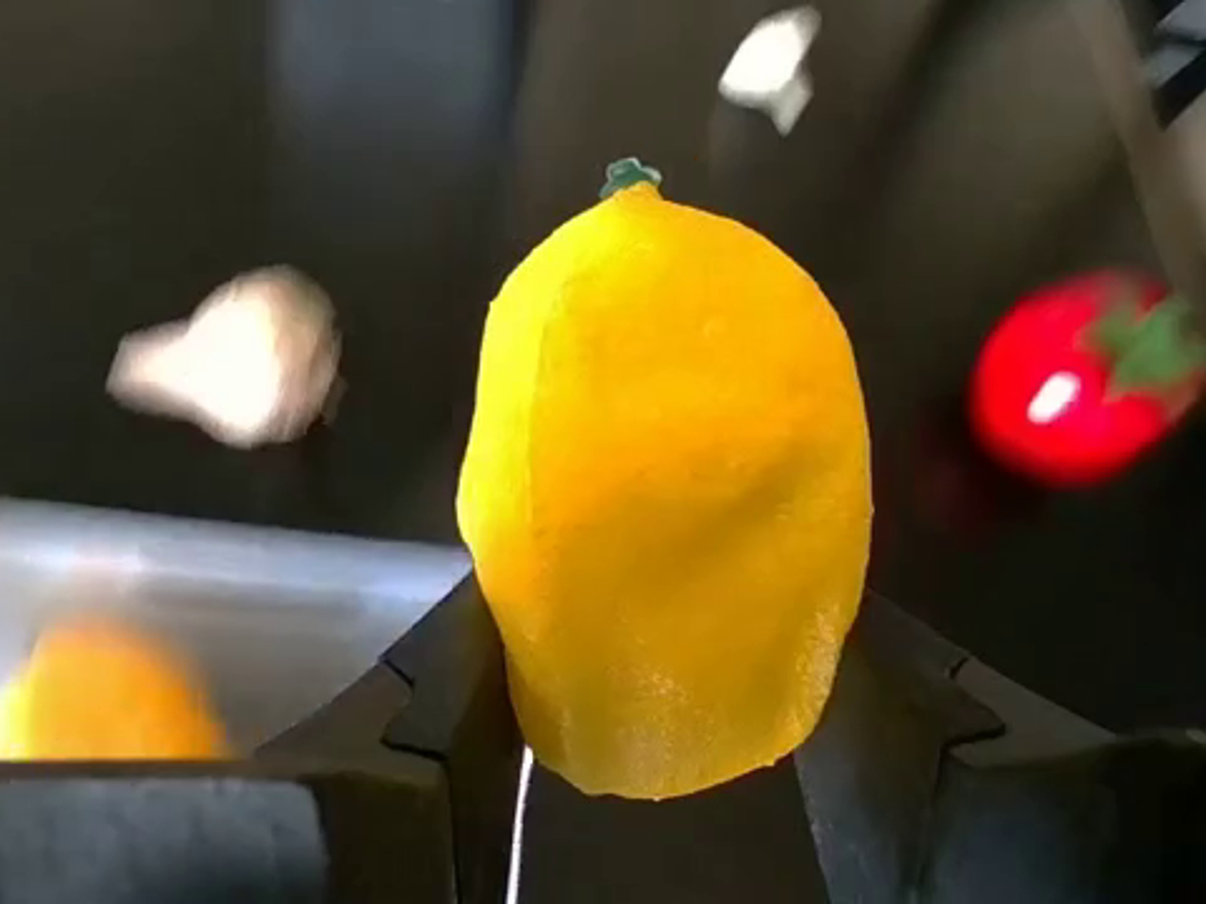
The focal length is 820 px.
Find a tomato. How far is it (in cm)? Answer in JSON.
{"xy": [1094, 362], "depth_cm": 26.9}
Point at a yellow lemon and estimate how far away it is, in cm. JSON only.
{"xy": [664, 511], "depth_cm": 7.3}
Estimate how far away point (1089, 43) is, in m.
0.446
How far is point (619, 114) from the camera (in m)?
0.359
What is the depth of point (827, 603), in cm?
7.7
